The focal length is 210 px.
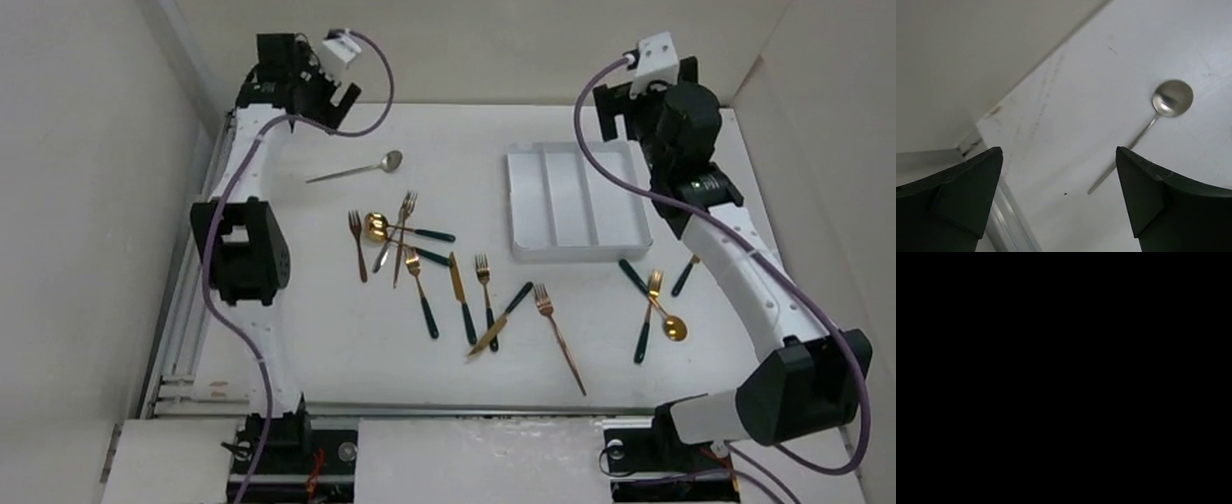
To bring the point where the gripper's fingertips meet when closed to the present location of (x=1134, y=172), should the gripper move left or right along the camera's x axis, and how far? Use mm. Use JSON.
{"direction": "right", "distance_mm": 42}

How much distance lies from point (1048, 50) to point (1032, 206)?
273mm

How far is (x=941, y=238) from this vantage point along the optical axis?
0.257 ft

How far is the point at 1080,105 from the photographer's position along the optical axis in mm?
336

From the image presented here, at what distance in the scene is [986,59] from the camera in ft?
0.93

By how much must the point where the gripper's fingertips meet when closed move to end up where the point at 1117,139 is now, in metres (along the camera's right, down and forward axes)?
(0.085, 0.001, 0.164)

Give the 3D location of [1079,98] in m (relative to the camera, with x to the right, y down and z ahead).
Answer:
(0.024, -0.051, 0.337)

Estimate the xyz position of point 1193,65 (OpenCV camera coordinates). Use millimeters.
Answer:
(176, -87, 279)

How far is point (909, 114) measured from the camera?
290 millimetres

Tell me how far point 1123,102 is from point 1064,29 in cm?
14.8

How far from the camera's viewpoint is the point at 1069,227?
0.34 metres

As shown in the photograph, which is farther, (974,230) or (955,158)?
(955,158)

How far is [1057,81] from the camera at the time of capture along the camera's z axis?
353 mm

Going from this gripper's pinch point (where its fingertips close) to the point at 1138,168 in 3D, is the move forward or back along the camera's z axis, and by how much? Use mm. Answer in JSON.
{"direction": "back", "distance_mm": 49}

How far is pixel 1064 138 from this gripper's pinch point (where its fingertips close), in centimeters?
19.5

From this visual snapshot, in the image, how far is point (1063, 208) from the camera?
0.34 metres

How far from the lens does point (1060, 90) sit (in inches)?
13.78

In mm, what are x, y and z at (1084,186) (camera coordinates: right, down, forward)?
(30, 93, 330)

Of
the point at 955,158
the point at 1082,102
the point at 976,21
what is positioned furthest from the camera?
the point at 955,158

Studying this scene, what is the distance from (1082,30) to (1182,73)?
0.554ft

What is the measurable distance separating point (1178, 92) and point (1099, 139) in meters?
0.13

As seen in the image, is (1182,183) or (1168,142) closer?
(1182,183)

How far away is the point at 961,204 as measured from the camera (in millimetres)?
93

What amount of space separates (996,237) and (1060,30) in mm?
402

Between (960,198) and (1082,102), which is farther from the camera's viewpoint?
(1082,102)

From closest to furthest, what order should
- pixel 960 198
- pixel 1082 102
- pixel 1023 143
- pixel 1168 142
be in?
pixel 960 198 < pixel 1168 142 < pixel 1082 102 < pixel 1023 143

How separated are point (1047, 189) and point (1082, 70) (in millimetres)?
210
